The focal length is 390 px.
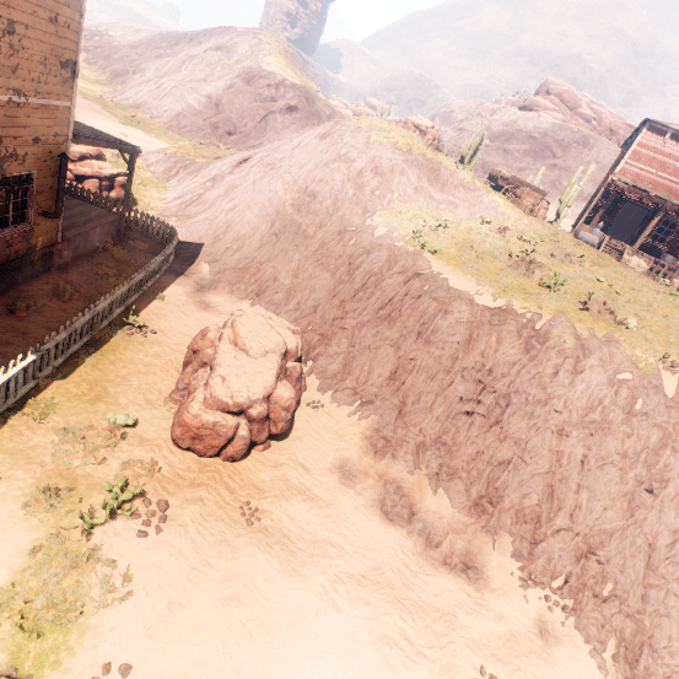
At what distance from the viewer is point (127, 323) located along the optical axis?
1188 centimetres

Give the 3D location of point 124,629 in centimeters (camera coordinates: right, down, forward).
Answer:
(-310, 418, 596)

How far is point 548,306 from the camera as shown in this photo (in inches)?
494

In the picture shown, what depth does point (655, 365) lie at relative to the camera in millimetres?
11020

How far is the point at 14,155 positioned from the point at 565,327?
1521cm

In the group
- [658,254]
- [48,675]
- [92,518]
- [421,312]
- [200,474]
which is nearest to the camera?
[48,675]

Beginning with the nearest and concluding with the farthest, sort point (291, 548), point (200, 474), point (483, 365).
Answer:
point (291, 548) < point (200, 474) < point (483, 365)

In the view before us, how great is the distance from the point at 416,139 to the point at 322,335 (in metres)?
13.2

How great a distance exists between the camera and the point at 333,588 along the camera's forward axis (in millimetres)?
7619

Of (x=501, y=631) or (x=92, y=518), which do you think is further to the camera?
(x=501, y=631)

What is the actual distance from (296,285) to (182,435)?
819 cm

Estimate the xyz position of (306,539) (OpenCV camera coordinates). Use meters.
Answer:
(-0.67, 4.10, 8.27)

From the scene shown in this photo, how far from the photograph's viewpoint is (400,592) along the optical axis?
8.08 metres

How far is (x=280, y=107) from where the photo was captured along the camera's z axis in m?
41.4

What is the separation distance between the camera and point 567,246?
18162 mm

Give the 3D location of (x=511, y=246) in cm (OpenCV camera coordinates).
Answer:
(769, -419, 1715)

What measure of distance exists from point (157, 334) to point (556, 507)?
39.4 ft

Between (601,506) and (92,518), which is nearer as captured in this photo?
(92,518)

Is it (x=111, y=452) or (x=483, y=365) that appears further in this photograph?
(x=483, y=365)

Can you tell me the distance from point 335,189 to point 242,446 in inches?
475

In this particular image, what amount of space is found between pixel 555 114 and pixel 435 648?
219 feet

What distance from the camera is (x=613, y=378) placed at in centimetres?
1071

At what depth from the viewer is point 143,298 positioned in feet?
43.5
